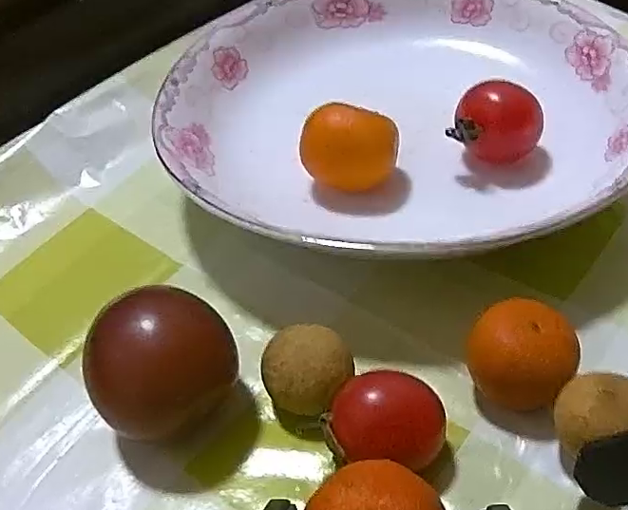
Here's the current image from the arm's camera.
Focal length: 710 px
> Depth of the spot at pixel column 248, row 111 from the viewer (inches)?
11.1 in
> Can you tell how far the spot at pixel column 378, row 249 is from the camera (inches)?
7.3 in
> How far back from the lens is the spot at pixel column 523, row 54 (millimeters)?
289 mm
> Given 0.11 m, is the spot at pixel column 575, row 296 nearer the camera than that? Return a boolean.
false
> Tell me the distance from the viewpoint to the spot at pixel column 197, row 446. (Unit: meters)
0.188 m
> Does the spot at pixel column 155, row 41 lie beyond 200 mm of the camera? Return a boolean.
true
